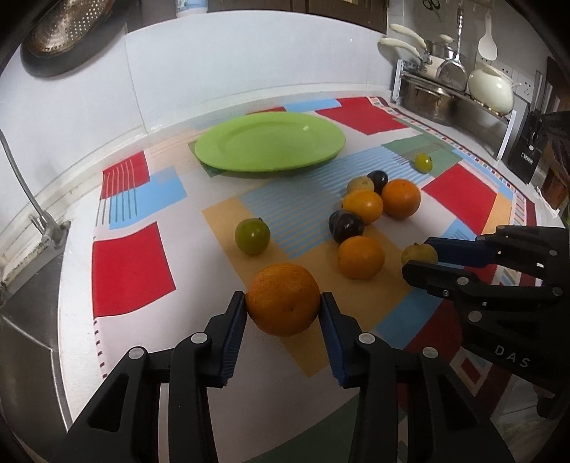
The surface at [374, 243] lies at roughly 147 millimetres from the camera.
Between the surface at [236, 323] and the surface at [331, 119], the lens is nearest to the surface at [236, 323].
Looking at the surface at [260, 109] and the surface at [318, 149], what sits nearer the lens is the surface at [318, 149].
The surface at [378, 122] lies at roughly 393 millimetres from the camera.
